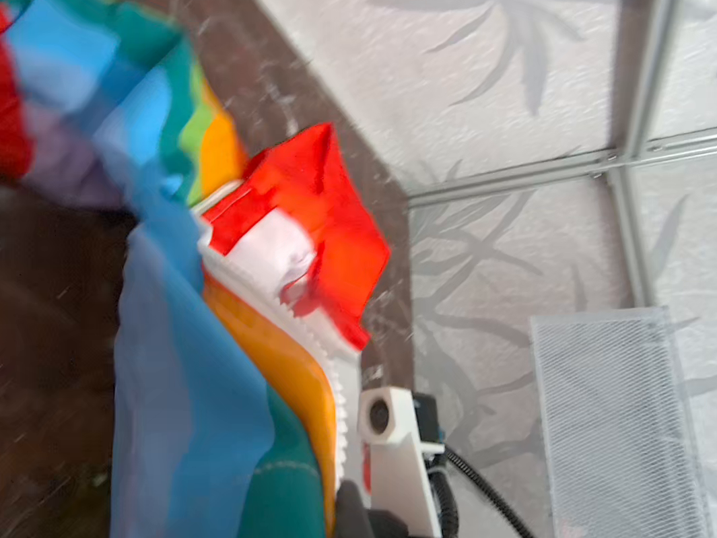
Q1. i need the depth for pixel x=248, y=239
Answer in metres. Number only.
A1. 0.340

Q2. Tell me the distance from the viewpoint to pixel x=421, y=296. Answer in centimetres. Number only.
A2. 93.1

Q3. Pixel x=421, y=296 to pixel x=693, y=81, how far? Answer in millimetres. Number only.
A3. 521

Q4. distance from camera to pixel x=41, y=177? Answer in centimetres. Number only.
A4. 21.8

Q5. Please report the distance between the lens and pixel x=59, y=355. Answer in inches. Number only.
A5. 9.1

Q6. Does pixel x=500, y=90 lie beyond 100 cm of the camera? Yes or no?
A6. No

